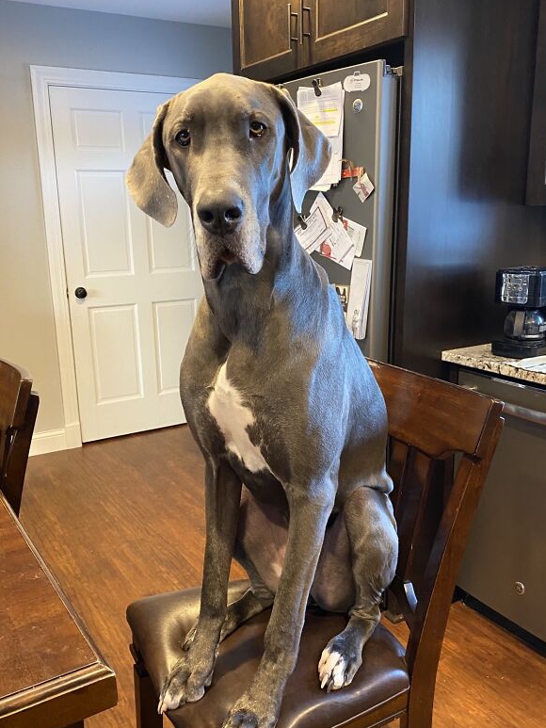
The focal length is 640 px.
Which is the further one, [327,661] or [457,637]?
[457,637]

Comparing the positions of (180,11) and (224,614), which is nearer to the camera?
(224,614)

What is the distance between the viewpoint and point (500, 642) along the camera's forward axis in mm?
2021

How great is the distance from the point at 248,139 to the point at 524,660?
180cm

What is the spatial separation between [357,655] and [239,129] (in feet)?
2.79

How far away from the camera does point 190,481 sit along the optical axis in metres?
3.31

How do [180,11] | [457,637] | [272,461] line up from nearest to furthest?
1. [272,461]
2. [457,637]
3. [180,11]

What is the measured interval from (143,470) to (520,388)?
2218mm

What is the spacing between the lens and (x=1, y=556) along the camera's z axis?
3.15 feet

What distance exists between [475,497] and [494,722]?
3.29 feet

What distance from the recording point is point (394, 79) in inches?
74.6

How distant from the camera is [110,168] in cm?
378

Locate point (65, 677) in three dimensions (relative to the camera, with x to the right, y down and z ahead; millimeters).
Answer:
(-230, 347, 698)

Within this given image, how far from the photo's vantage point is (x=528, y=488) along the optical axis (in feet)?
6.19

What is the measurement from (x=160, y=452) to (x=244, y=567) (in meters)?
2.62

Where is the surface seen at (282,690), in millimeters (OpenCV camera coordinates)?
(15, 507, 982)

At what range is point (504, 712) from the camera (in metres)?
1.74

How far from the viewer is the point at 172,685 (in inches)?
39.6

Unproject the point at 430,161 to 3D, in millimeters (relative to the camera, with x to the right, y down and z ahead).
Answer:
(470, -602, 1945)

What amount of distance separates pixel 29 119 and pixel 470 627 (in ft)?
10.7

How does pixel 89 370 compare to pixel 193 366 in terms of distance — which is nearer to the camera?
pixel 193 366

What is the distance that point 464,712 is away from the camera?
1735 millimetres

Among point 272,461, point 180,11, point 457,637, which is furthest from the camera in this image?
point 180,11
